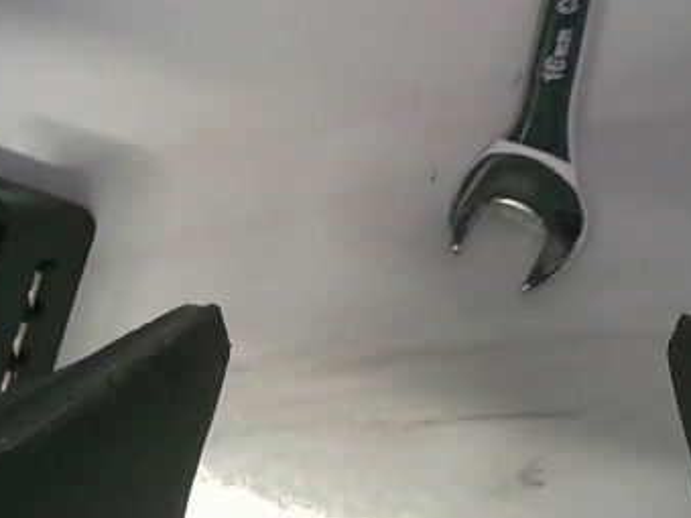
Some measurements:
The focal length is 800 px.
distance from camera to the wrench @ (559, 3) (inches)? 7.1
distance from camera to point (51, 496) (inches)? 3.7
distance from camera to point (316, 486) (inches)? 8.0
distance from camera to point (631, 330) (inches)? 7.1
